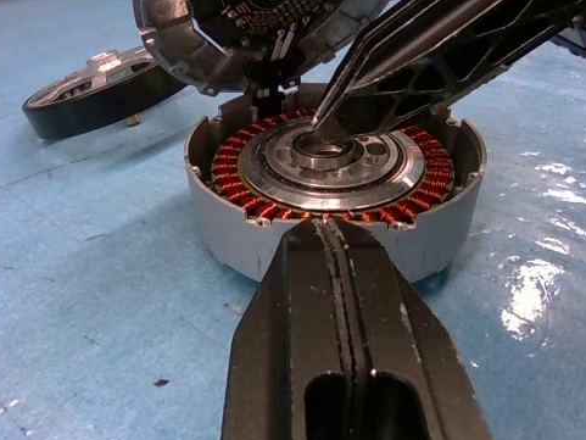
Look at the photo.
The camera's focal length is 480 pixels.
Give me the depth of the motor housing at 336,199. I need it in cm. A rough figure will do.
14 cm
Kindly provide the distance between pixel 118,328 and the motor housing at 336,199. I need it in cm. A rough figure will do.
7 cm
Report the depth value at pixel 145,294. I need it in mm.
148 mm
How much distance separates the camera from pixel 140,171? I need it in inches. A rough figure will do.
8 in
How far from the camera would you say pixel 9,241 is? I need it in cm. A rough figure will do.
17 cm
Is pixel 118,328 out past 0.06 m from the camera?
yes
